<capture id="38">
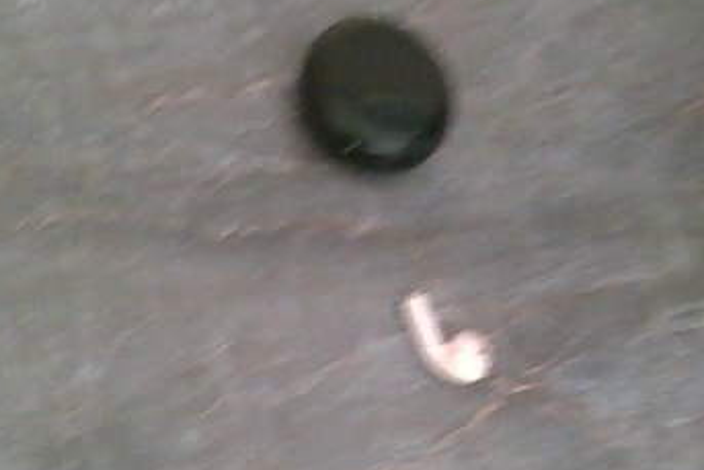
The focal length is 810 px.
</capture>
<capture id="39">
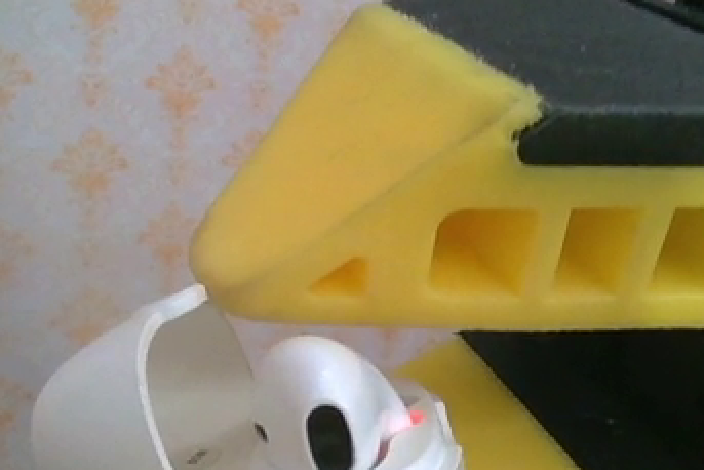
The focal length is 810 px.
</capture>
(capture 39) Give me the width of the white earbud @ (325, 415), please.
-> 1.3 cm.
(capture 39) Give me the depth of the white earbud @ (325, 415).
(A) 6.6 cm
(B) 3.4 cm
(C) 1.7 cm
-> A
